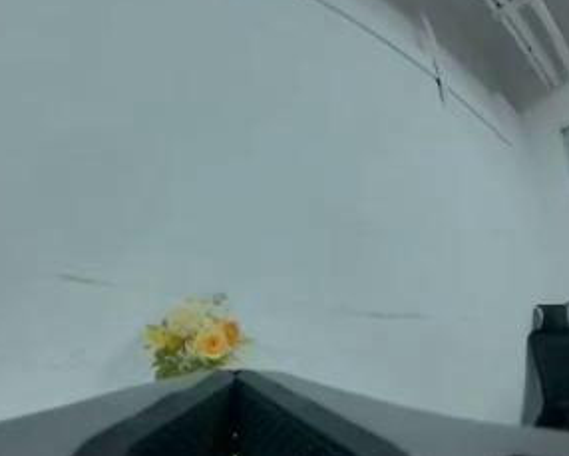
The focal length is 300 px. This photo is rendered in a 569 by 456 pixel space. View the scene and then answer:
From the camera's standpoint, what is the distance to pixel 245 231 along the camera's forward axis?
0.540 metres

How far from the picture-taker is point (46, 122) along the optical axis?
36.8cm

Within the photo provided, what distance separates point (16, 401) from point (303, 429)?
47.9cm

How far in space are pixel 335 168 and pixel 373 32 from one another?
0.566 meters

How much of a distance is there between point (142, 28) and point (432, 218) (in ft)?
2.924

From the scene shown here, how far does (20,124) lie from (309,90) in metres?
0.601

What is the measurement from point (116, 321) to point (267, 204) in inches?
13.38

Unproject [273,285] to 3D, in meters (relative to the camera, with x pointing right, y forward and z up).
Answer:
(-0.019, 0.557, -0.108)

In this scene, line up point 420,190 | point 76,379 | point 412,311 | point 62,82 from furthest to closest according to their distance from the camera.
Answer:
point 420,190 → point 412,311 → point 62,82 → point 76,379

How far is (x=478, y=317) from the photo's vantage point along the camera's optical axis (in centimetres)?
97.4

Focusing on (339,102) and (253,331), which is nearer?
(253,331)

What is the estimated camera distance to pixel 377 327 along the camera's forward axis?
0.693 meters

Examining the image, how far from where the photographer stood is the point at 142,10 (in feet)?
1.588

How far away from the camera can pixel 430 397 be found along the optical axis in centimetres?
78.6

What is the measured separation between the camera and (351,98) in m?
0.762

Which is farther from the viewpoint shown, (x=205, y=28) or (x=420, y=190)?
(x=420, y=190)

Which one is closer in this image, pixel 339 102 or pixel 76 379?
pixel 76 379

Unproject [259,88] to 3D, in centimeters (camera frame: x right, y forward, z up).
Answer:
(-4.6, 60.7, 29.8)

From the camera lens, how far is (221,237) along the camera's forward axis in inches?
20.14

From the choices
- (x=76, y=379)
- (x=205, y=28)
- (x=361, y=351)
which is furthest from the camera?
(x=361, y=351)

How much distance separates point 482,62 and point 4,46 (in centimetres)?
202.7

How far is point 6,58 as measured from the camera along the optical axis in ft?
1.094

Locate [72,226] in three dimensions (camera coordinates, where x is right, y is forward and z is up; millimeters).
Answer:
(-312, 375, 3)
